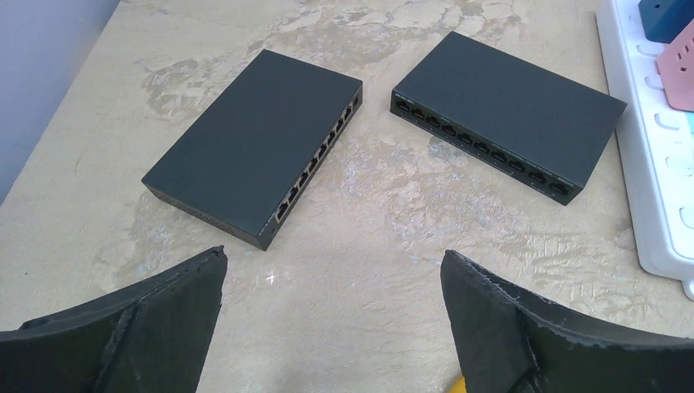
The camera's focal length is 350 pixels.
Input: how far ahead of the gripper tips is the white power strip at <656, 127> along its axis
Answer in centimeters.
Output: 12.9
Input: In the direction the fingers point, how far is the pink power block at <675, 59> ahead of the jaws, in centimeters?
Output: 17.8
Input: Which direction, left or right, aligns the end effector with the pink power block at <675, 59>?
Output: right
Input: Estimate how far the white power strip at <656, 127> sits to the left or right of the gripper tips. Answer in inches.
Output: right 9.2
